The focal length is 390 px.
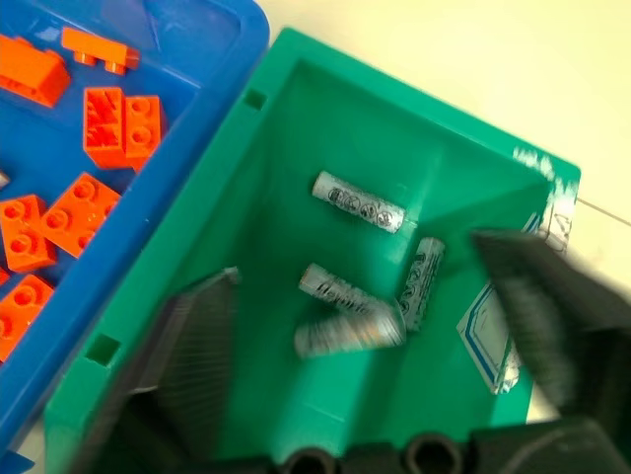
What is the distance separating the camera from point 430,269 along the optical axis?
0.194m

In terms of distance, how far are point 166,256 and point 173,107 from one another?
122mm

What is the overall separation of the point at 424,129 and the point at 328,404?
0.438ft

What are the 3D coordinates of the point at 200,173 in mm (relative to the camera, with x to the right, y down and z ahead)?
(-34, -20, 121)

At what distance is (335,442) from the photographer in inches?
7.34

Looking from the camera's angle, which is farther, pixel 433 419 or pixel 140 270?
pixel 433 419

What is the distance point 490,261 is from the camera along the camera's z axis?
9.6 cm

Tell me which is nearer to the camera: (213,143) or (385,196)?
(213,143)

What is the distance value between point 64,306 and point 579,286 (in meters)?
0.130

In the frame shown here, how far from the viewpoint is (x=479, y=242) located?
10.1 cm

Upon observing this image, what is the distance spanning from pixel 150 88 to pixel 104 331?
148 millimetres

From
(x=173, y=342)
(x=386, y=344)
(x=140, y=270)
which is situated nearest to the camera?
(x=173, y=342)

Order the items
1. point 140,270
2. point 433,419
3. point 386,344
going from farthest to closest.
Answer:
point 386,344, point 433,419, point 140,270

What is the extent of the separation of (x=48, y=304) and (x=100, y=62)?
5.71 inches

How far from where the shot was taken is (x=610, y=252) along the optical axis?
25.6cm

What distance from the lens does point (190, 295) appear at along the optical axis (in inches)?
3.22

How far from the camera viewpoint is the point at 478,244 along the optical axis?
10.2cm

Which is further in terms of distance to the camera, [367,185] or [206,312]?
[367,185]

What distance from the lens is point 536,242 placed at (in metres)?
0.082

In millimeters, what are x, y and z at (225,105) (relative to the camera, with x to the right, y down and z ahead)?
(-33, -50, 148)

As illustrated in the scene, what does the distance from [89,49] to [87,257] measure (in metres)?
0.130

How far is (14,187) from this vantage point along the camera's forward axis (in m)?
0.178

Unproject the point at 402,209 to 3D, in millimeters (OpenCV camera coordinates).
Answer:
(49, -14, 206)
